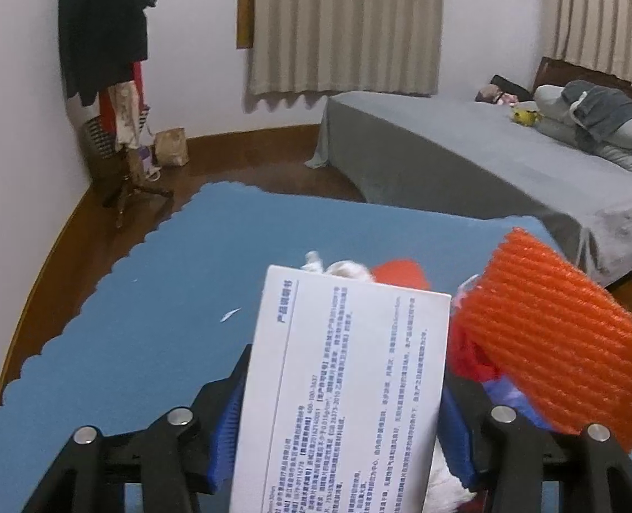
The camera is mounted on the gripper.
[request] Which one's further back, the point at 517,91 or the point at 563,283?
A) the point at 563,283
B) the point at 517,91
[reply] B) the point at 517,91
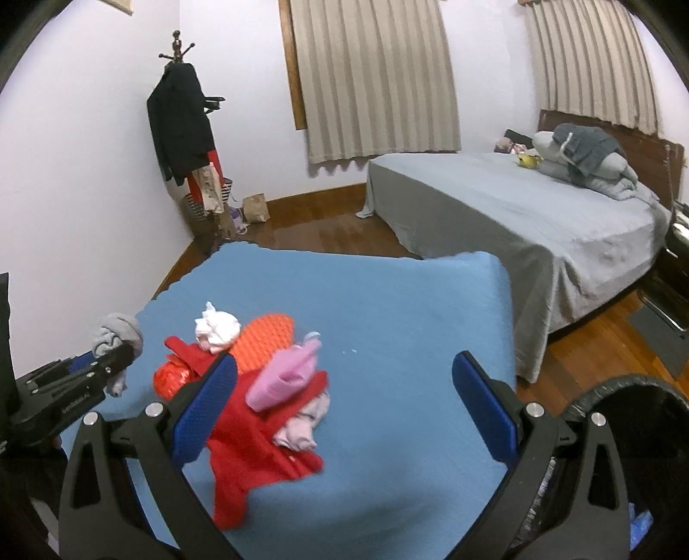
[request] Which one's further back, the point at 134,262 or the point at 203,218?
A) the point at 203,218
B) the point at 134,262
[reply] A) the point at 203,218
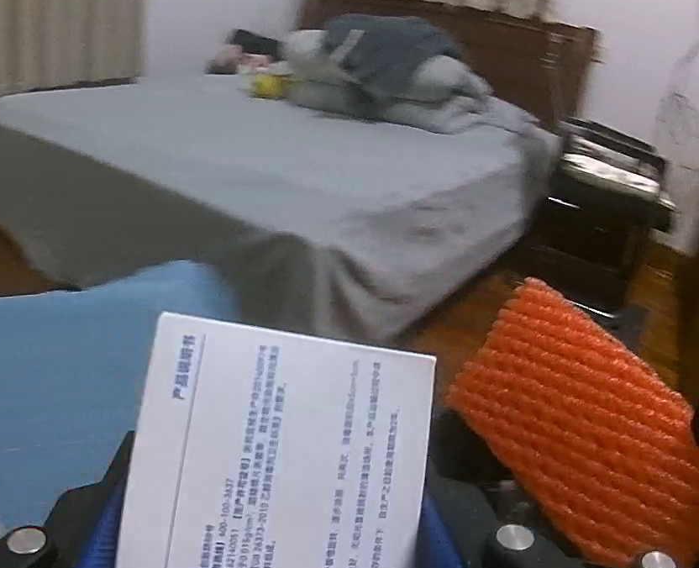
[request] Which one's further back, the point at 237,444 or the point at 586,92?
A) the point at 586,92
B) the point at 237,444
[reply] A) the point at 586,92
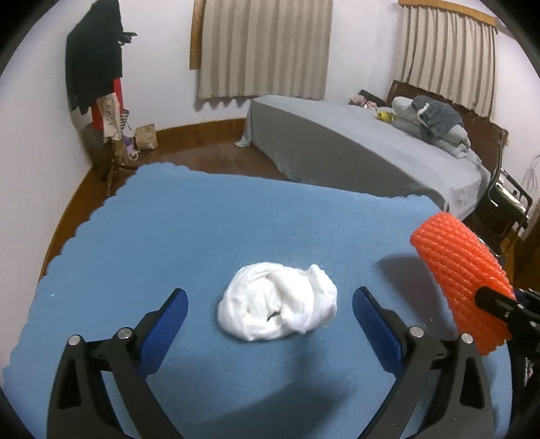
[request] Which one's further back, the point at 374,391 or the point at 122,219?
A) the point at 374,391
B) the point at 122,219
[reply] B) the point at 122,219
